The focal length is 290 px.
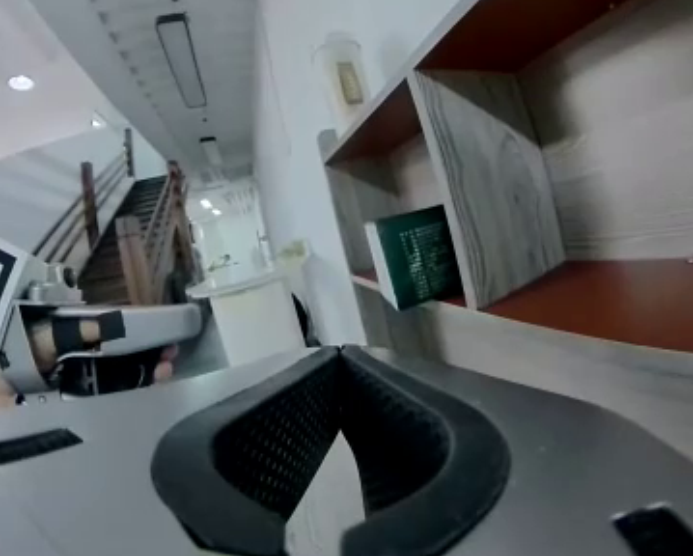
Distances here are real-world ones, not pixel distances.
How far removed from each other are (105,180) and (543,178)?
5.29 meters

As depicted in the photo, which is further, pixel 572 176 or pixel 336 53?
pixel 336 53

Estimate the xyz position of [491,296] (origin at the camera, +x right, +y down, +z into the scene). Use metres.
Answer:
(0.117, 0.019, 0.228)

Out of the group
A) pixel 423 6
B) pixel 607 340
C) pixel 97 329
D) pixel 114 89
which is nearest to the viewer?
pixel 607 340

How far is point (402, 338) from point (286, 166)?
125.5cm

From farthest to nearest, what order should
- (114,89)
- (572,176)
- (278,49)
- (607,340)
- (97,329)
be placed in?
(114,89) → (278,49) → (572,176) → (97,329) → (607,340)

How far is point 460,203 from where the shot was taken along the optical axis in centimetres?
21.2

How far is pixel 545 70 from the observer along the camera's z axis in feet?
0.63

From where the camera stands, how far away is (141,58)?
1564 mm

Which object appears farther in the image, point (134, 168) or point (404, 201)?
point (134, 168)

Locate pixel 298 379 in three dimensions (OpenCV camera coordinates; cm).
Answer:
(-1.5, 3.2, 9.3)

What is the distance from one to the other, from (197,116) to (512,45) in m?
3.62

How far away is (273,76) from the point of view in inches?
51.04

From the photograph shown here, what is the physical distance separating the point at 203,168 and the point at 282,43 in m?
3.84

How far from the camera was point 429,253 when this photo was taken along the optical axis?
274mm

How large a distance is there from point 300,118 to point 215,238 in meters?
3.84

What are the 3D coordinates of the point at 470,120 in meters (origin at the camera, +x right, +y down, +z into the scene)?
(0.106, -0.128, 0.208)

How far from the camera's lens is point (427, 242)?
0.894 feet

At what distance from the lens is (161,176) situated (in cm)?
402.7

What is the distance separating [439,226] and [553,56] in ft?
0.65

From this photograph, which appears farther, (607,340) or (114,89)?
(114,89)

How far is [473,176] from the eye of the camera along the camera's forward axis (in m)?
0.21

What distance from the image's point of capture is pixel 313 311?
1966 mm
